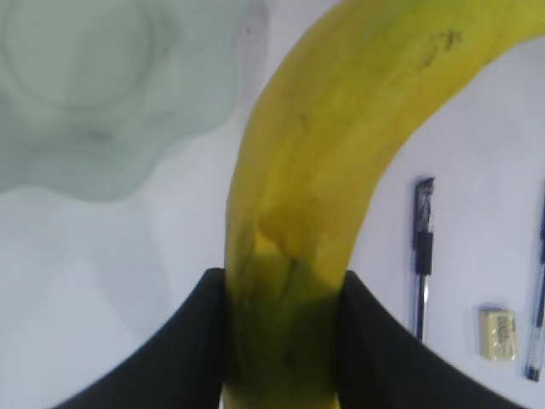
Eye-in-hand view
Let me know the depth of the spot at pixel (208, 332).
about 4 inches

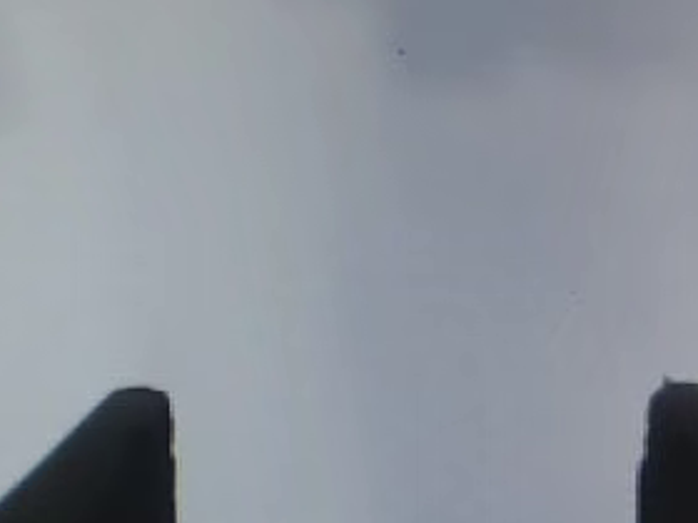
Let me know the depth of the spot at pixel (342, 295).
about 11 inches

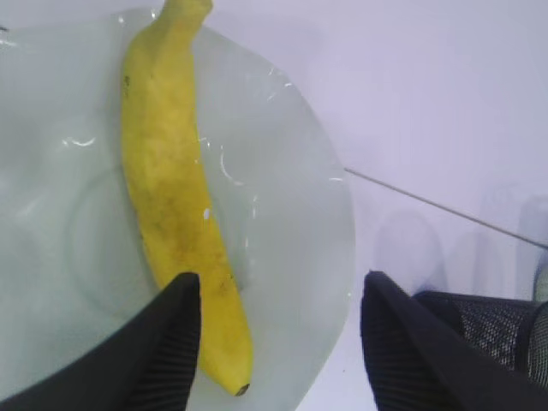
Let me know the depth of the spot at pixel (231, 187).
about 10 inches

